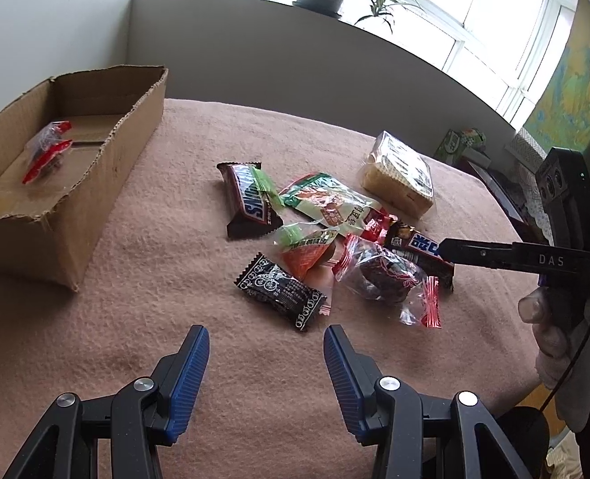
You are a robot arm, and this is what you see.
Input: camera to the black candy packet near [281, 291] distance pls
I need it in centimeters.
Output: 15.7
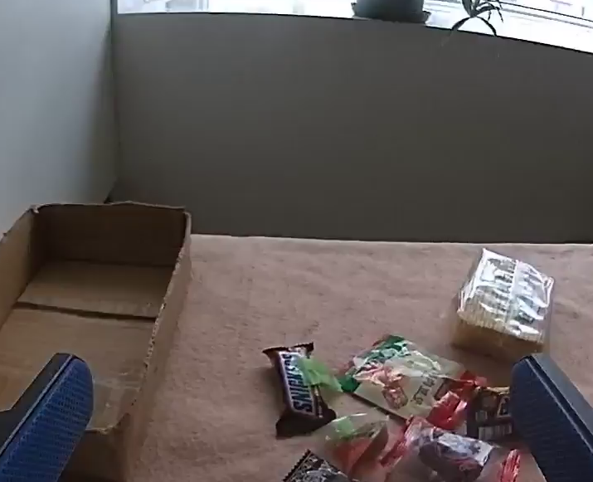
Input: camera to the spot at [180, 351] distance pls
I need it in centimeters.
Output: 38.8
